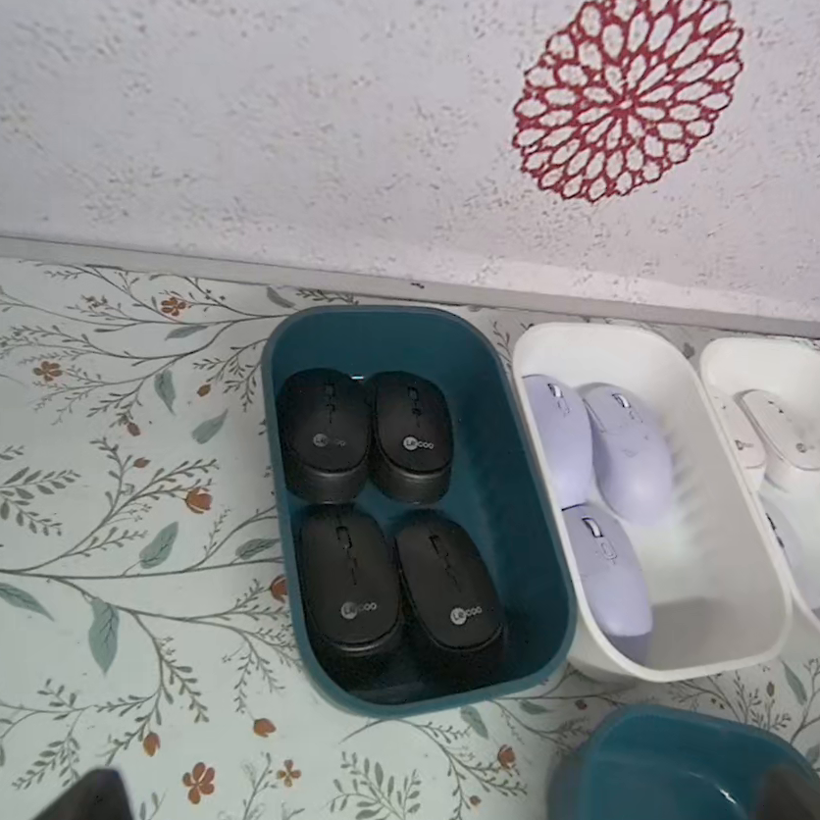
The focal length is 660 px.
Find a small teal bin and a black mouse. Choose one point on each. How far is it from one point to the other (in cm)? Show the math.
Small teal bin: pixel (356, 342), depth ~ 45.9 cm
Black mouse: pixel (324, 416), depth ~ 43.8 cm
Difference across the image ~ 5.2 cm
Depth difference = 45.9 - 43.8 = 2.1 cm
Total distance = sqrt(difference across the image**2 + depth difference**2) = sqrt(5.2**2 + 2.1**2) = 5.6 cm
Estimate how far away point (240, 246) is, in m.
0.54
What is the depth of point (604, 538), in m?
0.45
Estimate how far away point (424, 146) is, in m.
0.49
